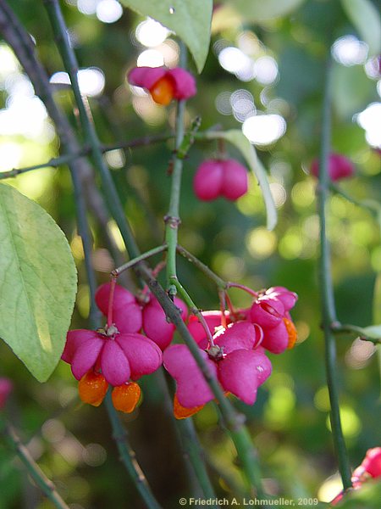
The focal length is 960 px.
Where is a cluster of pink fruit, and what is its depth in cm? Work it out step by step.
Location: (146, 349)
Edge pixels: (62, 358), (295, 338)
Apparent span = sqrt((295 - 62)^2 + (358 - 338)^2) = 234 px
Real span ≈ 3.8 cm
Depth = focal length * real span / apparent span = 960 * 3.8 / 234 = 15.6 cm
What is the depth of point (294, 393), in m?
0.324
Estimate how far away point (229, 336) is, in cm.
15.4
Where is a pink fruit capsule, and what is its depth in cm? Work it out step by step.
Location: (335, 167)
Edge pixels: (311, 167), (353, 167)
Apparent span = 353 - 311 = 42 px
Real span ≈ 1.2 cm
Depth = focal length * real span / apparent span = 960 * 1.2 / 42 = 27.4 cm
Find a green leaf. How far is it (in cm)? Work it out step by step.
Location: (253, 167)
Edge pixels: (229, 131), (276, 223)
Apparent span = sqrt((276 - 229)^2 + (223 - 131)^2) = 103 px
Real span ≈ 1.9 cm
Depth = focal length * real span / apparent span = 960 * 1.9 / 103 = 17.7 cm
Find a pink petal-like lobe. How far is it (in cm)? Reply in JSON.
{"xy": [188, 376], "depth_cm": 14.6}
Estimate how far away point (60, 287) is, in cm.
14.9
